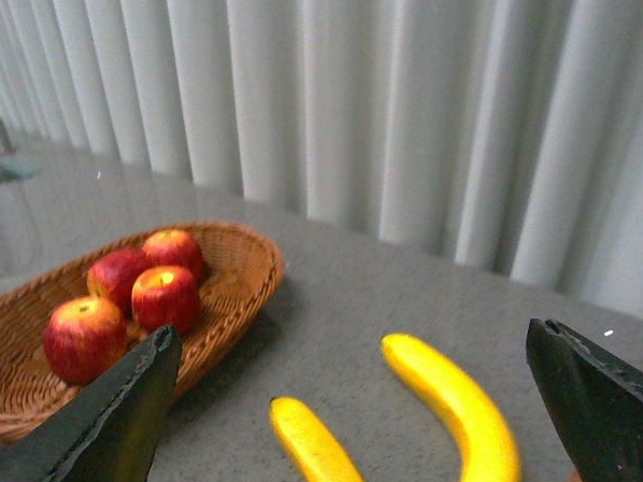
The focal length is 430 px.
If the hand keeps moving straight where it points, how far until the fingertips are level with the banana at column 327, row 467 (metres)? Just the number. 0.098
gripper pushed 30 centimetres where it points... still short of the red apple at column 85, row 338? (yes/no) No.
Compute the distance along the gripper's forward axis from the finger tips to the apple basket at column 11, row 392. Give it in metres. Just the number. 0.188
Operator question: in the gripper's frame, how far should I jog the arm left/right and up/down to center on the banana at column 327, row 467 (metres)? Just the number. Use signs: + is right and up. 0.007, -0.214
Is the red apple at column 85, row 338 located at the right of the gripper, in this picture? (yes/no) No.
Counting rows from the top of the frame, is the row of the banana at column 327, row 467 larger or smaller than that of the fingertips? Larger.
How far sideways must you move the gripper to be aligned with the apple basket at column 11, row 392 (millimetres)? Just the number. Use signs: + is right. -277
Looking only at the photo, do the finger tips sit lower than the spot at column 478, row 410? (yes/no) No.
